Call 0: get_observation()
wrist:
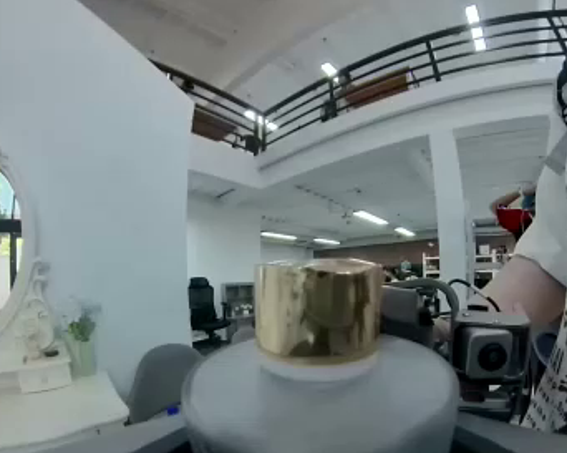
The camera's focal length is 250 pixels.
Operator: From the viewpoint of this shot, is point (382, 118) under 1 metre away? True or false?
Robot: False.
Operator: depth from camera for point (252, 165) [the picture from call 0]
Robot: Approximately 4.15 metres.
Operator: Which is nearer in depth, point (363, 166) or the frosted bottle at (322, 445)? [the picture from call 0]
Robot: The frosted bottle at (322, 445).
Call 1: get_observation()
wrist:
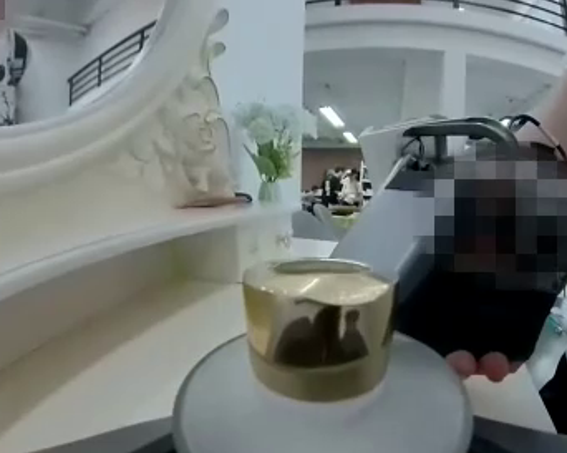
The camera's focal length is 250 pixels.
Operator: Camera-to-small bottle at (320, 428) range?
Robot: Approximately 0.05 metres.
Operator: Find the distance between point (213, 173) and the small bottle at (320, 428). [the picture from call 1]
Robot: Approximately 0.38 metres.
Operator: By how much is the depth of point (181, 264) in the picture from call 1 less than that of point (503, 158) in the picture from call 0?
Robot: 2.38 metres.
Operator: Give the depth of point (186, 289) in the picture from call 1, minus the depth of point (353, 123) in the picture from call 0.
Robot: -2.52 metres.
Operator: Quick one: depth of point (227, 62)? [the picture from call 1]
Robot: Approximately 0.45 metres.
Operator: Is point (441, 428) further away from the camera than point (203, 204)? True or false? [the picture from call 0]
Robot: False.
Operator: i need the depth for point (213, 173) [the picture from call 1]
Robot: Approximately 0.39 metres.
